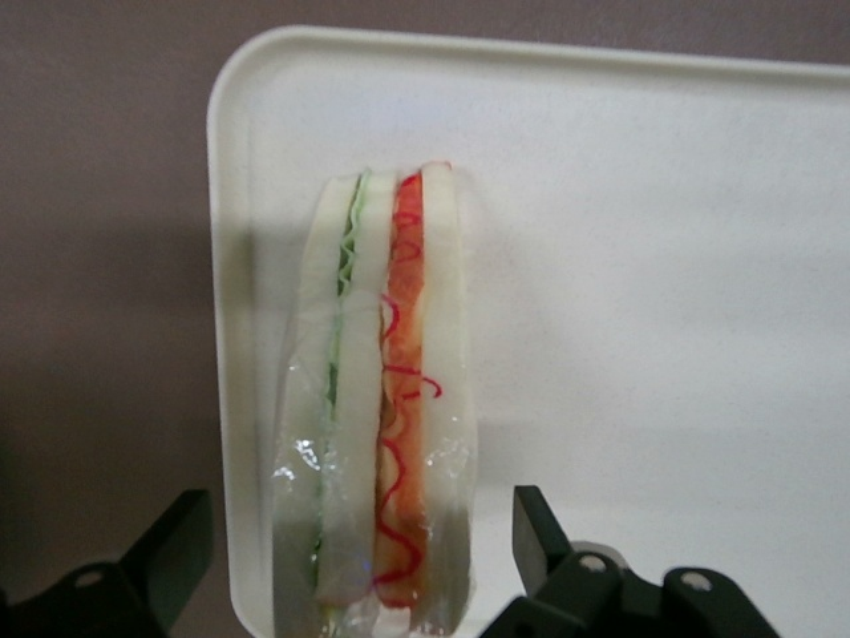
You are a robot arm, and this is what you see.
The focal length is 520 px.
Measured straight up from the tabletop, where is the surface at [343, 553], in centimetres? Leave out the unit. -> 9.9
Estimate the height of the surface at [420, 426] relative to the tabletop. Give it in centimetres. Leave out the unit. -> 8.1
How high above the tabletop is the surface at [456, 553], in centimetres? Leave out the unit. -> 9.2
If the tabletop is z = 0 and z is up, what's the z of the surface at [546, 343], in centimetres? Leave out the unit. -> 0.0
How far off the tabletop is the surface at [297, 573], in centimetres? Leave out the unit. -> 9.9
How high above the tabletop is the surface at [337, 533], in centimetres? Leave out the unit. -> 9.7
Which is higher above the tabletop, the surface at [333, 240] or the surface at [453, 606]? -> surface at [453, 606]
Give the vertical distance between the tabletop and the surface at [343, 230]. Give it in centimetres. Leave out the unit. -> 3.2
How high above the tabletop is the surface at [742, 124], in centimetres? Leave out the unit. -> 0.0
